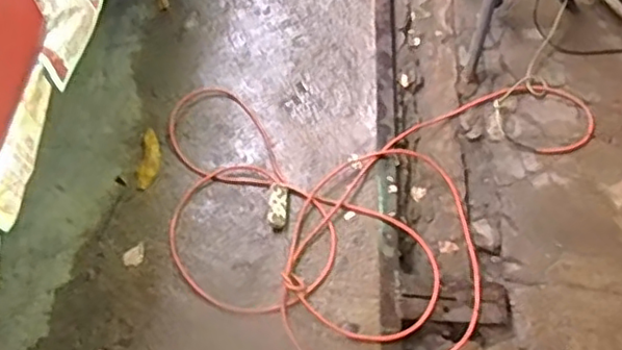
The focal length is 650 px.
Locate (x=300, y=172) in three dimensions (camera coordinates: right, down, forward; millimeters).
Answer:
(-29, -7, 1708)

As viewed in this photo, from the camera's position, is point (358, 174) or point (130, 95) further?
point (130, 95)

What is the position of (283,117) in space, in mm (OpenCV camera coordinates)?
(-77, -161, 1811)

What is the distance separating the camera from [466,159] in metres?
1.75

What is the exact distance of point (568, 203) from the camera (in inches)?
65.10

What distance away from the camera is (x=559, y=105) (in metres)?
1.80

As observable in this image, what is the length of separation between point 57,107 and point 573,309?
1.48m

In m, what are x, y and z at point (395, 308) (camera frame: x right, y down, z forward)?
(0.194, 0.306, 1.488)

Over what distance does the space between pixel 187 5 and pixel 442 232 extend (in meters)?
1.11

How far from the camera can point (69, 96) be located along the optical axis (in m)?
1.89

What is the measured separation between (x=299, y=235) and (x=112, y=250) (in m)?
0.48

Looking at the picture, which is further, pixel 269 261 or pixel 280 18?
pixel 280 18

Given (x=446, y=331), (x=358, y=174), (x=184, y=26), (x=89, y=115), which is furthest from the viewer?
(x=184, y=26)

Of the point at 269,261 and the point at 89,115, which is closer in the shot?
the point at 269,261

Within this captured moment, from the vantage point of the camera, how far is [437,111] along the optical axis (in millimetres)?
1854

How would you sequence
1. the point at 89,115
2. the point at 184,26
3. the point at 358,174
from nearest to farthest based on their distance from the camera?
the point at 358,174, the point at 89,115, the point at 184,26

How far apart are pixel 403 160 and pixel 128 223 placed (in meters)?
0.73

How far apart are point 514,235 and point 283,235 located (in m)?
0.57

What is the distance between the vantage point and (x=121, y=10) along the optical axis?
6.680ft

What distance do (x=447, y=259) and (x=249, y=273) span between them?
492 millimetres

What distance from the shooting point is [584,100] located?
5.900 feet

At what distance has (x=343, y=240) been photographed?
1.58m

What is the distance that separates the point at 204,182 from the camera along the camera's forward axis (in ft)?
5.68
